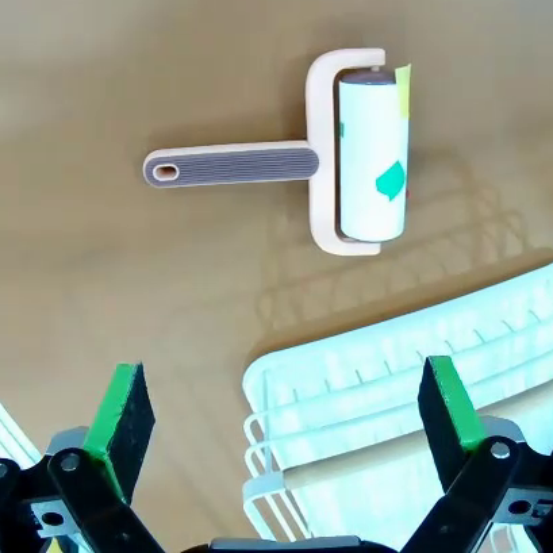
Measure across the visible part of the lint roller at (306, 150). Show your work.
True span ≈ 14.2 cm
Opposite edges: (182, 148), (407, 153)
Apparent span = √((407 - 182)² + (153 - 148)²) = 225 px
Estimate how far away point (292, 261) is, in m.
0.359
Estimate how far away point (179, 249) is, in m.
0.347
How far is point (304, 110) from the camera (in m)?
0.313
